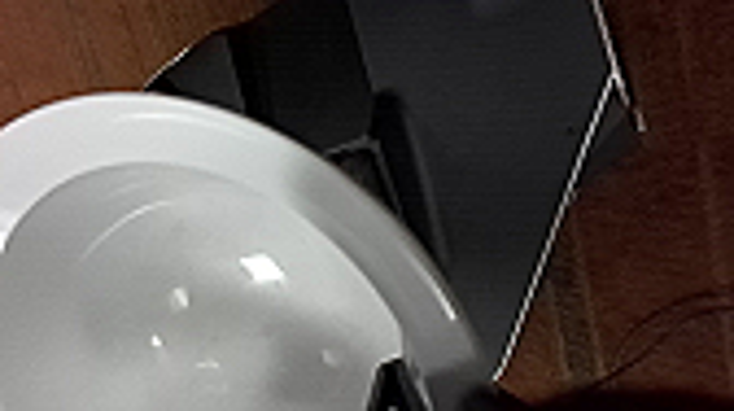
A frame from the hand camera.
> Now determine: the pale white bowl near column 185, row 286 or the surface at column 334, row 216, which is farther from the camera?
the pale white bowl near column 185, row 286
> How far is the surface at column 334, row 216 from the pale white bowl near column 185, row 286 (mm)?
~83 mm
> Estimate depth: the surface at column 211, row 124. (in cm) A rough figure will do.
~11 cm
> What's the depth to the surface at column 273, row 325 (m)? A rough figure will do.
~0.15 m
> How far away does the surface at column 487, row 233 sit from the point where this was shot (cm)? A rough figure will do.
~40 cm
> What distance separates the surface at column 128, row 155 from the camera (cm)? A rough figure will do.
~12 cm
